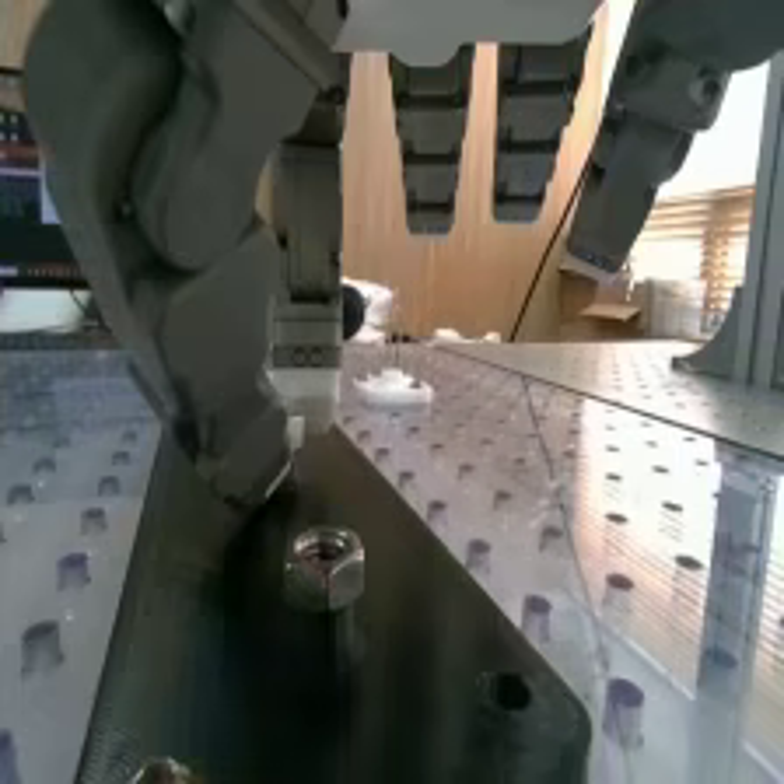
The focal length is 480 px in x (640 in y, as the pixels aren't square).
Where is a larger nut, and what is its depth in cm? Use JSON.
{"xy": [323, 568], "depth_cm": 7.5}
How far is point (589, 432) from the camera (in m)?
0.24
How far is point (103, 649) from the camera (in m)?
0.09
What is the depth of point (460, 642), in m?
0.09
